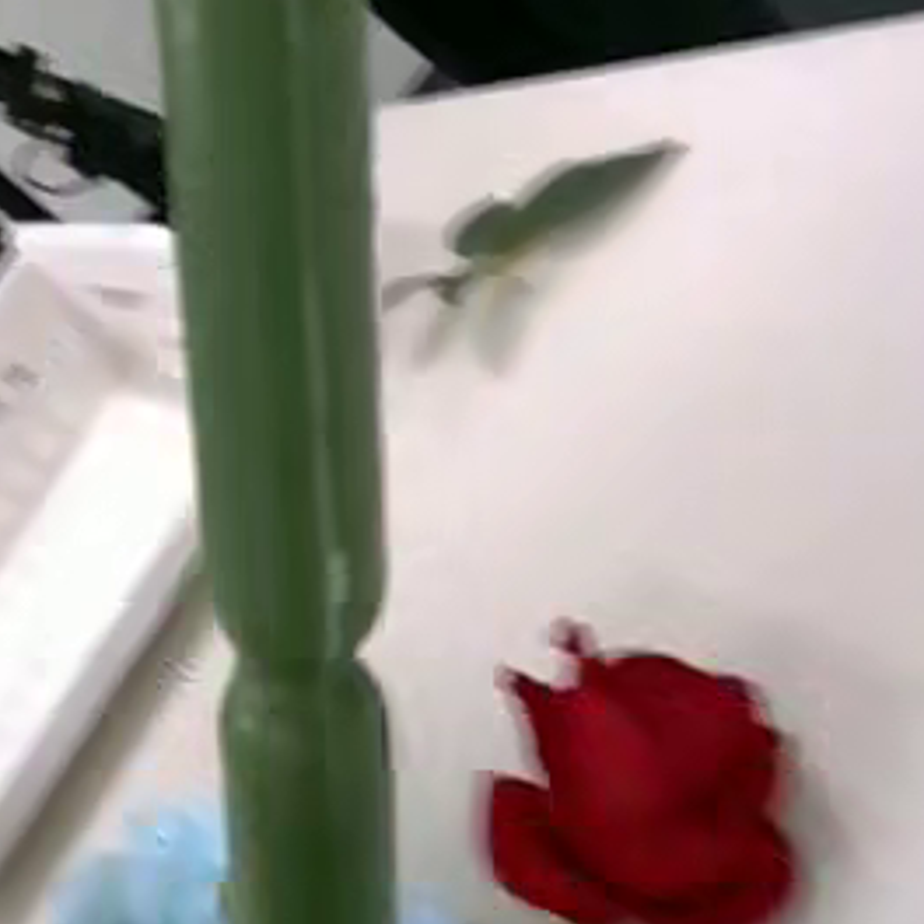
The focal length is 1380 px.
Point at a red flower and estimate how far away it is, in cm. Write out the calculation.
Position in the image: (649, 789)
Endpoints: (630, 921), (665, 661)
Size in the image = √((665 - 630)² + (921 - 661)²) = 262 px
True size ≈ 6.7 cm
Distance = focal length × true size / size in the image = 1380 × 6.7 / 262 = 35.3 cm
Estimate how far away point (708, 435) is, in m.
0.482
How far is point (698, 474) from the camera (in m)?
0.474
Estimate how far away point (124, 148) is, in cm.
116.0
